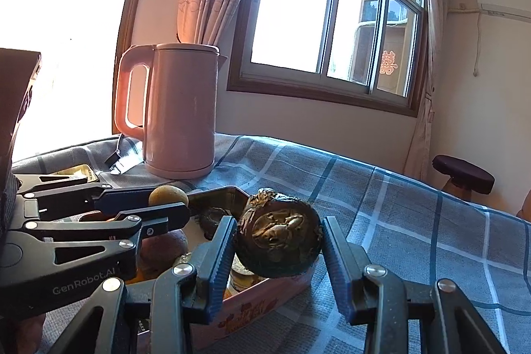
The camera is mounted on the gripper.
Were both items moved onto the same ray from the camera without changing their distances, which would be the occluded one, the dark wrinkled fruit at pixel <279, 234> or the pink kettle?
Answer:
the pink kettle
Which way could the pink kettle slide in the image and risk hitting the dark wrinkled fruit at pixel <279, 234>, left or right?
Answer:
right
Tap the dark wrinkled fruit at pixel <279, 234> on its right side, camera view. Does the dark wrinkled fruit at pixel <279, 234> end up farther or closer, relative to the pink kettle?
Answer:
closer
In a top-to-bottom list of what's in the photo, would the dark wrinkled fruit at pixel <279, 234> be placed after the pink kettle?
Answer:
yes
